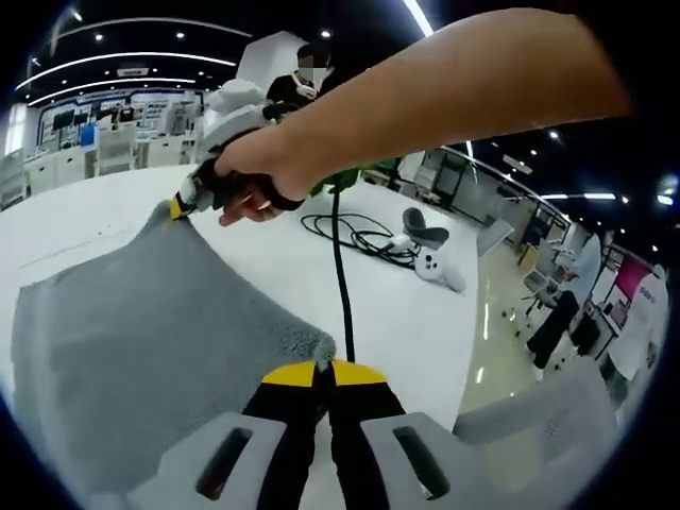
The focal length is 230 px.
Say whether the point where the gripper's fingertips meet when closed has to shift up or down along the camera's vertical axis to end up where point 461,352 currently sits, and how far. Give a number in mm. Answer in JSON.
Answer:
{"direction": "down", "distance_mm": 95}

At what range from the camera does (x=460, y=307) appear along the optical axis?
41.0 centimetres

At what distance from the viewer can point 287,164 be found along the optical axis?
0.164 m

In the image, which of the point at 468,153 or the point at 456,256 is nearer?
the point at 456,256

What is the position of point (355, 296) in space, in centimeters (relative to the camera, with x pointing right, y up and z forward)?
(3.4, -5.9, 34.7)

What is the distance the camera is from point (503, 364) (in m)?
1.433

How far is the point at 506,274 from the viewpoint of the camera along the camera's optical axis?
131.93 inches

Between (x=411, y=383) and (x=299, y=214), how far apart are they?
1.606 ft

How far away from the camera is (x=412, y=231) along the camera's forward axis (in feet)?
2.019

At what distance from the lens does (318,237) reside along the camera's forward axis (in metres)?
0.498

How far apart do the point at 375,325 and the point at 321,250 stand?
0.203 meters

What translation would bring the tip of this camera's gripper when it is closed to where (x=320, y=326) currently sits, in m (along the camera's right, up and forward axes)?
(-0.013, -0.033, 0.147)

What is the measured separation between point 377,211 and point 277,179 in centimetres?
74.0

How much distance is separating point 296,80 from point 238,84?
4.652 ft

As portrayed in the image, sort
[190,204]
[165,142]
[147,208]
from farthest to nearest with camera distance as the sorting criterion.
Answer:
[165,142] → [147,208] → [190,204]

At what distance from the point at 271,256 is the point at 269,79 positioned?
3301mm

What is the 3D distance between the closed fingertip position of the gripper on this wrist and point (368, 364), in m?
0.140

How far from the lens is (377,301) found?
0.354 m

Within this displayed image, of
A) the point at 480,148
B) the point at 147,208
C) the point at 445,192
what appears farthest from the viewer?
the point at 445,192

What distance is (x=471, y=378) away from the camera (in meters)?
1.276

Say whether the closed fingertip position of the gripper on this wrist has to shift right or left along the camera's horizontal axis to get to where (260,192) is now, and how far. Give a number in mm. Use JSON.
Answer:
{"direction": "left", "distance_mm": 77}

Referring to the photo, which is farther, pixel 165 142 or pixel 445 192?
pixel 445 192

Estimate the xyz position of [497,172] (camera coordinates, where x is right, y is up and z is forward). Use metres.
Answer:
(4.421, 2.323, 4.530)

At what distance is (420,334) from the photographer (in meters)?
0.309

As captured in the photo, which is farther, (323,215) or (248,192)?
(323,215)

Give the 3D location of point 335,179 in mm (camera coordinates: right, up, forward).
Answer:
(5, 200, 539)

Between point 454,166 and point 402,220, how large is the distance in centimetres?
611.5
